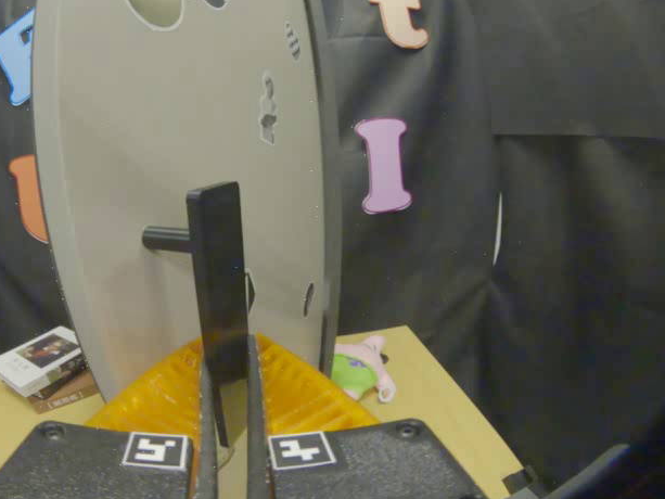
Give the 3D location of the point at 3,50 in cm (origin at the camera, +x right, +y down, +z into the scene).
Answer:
(-88.9, -65.6, 52.0)

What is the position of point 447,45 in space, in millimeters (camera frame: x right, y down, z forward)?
(386, -634, 831)

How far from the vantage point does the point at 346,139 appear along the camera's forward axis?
0.82 meters

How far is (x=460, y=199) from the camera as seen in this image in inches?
37.36

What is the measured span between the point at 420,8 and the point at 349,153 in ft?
1.86

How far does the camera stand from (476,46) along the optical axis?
0.86m

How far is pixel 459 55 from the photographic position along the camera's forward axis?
2.790 feet

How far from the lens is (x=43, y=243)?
0.73 metres

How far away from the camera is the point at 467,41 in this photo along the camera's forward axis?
846 millimetres

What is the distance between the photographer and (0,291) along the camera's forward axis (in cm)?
70.9

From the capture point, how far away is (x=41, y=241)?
723 mm

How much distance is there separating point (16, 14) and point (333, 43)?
3.177ft
